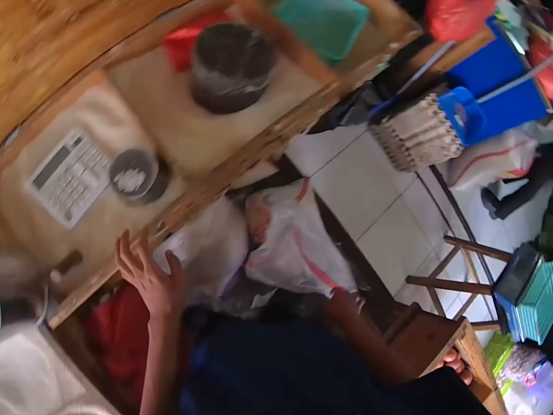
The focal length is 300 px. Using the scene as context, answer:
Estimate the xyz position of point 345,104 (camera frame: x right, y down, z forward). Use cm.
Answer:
(23.7, -34.5, 94.8)

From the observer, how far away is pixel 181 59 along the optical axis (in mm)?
659

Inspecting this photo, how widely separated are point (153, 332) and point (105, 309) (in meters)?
0.388

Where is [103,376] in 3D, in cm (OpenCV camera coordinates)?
(-40.6, 40.7, 54.3)

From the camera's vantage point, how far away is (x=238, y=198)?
132.8 cm

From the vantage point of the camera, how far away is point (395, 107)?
1.410m

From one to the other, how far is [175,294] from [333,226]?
109.9 cm

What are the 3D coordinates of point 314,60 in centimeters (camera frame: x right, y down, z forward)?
(11.2, -41.0, 76.1)

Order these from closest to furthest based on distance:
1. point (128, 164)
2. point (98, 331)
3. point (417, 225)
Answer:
point (128, 164), point (98, 331), point (417, 225)

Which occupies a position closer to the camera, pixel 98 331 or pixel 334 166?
pixel 98 331

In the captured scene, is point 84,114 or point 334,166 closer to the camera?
point 84,114

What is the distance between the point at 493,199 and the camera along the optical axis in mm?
1645

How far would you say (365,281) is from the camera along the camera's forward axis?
4.842 ft

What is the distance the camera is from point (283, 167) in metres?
1.379

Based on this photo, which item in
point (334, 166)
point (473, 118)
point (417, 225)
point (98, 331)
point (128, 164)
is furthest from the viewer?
point (334, 166)

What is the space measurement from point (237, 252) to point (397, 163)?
1020mm

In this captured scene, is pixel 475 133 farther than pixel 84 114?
Yes

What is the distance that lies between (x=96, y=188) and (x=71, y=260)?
0.172 meters

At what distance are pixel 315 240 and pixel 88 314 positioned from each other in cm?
66.5

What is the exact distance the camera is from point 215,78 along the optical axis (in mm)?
550

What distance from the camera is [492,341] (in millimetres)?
1459

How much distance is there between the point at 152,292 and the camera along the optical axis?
1.387ft

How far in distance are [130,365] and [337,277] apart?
0.595 m
